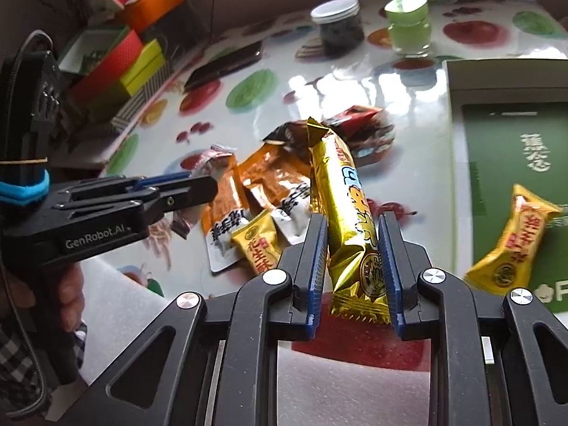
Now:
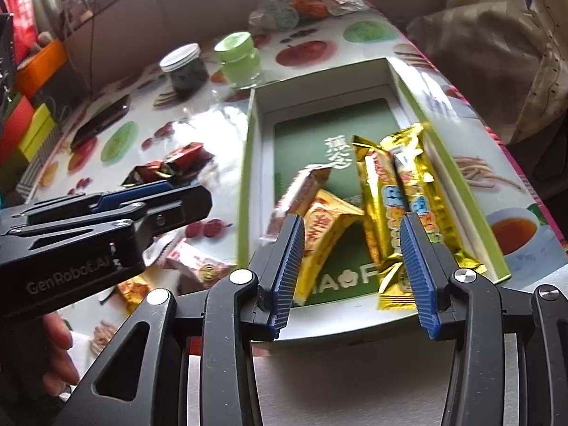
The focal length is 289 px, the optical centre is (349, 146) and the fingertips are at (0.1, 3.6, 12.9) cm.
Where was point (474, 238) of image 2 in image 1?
out of view
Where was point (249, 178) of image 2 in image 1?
[452, 162]
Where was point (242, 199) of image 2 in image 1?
[452, 183]
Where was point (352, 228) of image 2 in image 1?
[547, 236]
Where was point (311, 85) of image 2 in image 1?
[501, 71]
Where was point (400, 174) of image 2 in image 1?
out of view
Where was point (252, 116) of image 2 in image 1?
[448, 93]
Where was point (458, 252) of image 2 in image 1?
out of view
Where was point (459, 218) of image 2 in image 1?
out of view
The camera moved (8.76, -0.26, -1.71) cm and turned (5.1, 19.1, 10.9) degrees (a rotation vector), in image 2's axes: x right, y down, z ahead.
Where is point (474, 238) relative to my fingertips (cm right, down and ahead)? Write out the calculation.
Match in image 1: out of view, so can't triangulate
Depth by eye ≈ 16.3 cm
Right of the camera ≈ 7.9 cm
Down from the camera ≈ 5.8 cm
Offset = (right, down, depth) - fingertips = (7.9, 5.8, 16.3) - (0.1, 3.6, 12.9) = (7.8, 2.2, 3.4) cm
Would closing now pinch that exact spot? no
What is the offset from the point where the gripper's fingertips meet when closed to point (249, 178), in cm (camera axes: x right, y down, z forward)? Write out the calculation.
Match in image 1: (452, 162)
Lens distortion: too large to triangulate
Depth by eye ≈ 21.7 cm
Right of the camera ≈ -7.9 cm
Down from the camera ≈ 2.6 cm
Offset = (right, down, depth) - fingertips = (-7.9, 2.6, 21.7) - (0.1, 3.6, 12.9) = (-8.0, -1.0, 8.8) cm
Would closing now pinch that exact spot? no
